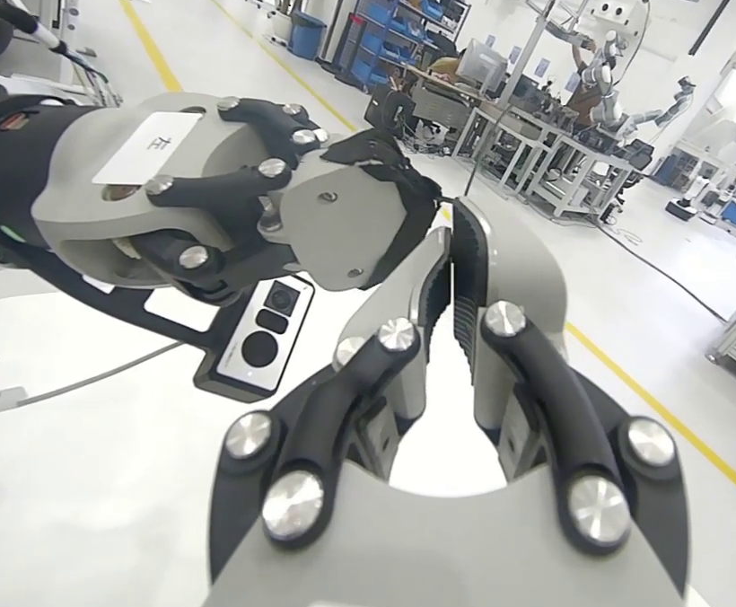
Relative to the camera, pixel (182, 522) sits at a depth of 432 mm.
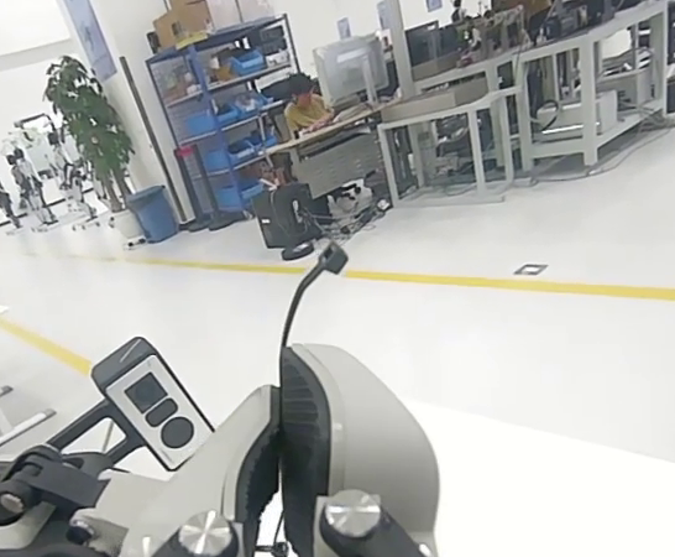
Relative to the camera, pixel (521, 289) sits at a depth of 2687 mm.
